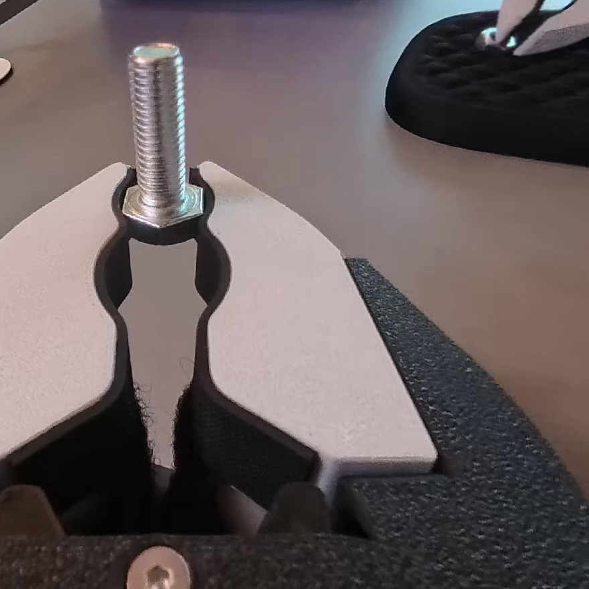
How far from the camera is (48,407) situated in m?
0.068

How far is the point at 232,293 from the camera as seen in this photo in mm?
89

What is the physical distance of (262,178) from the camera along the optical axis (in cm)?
28.4

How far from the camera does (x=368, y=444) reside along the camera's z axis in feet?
0.240

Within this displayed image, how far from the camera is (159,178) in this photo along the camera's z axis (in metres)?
0.101

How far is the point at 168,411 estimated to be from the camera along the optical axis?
202mm

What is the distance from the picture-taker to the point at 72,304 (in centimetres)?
8.1

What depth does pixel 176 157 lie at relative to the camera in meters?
0.100
